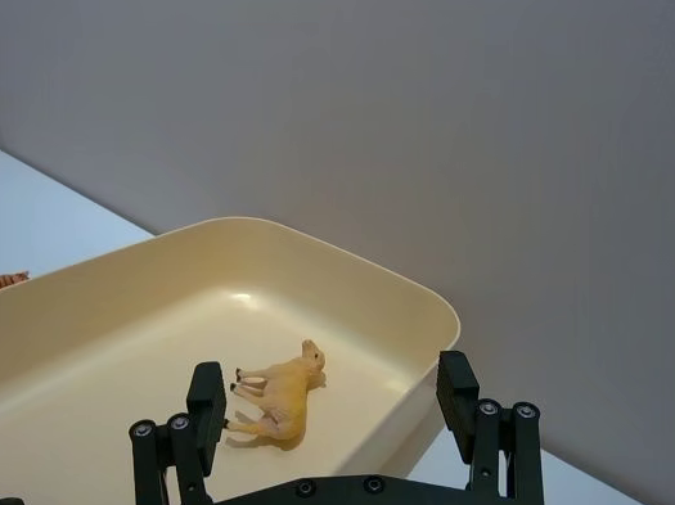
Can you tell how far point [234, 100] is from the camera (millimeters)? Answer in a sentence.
Seen from the camera, point [234, 100] lies at a depth of 446 mm.
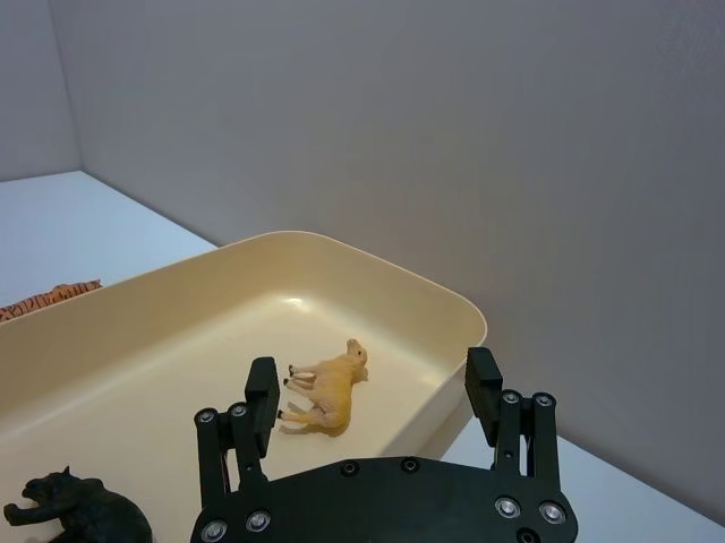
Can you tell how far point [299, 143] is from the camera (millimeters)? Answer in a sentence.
Seen from the camera, point [299, 143] lies at a depth of 442 mm.
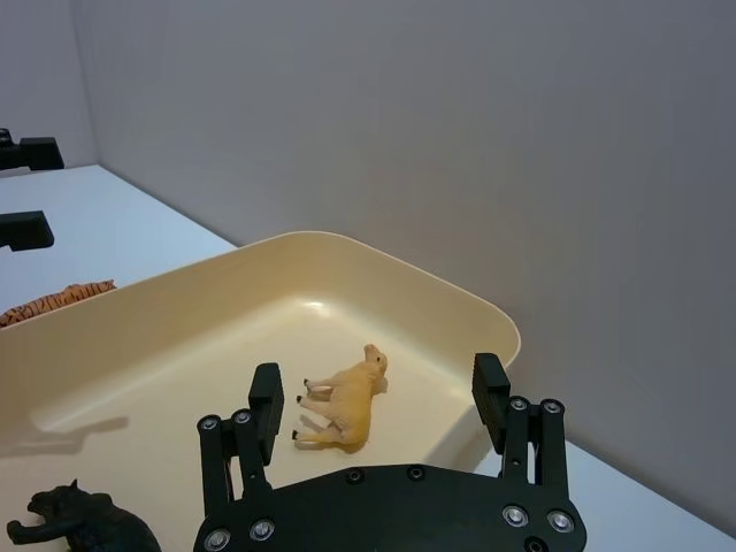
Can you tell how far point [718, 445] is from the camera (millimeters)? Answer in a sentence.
Seen from the camera, point [718, 445] lies at a depth of 298 mm.
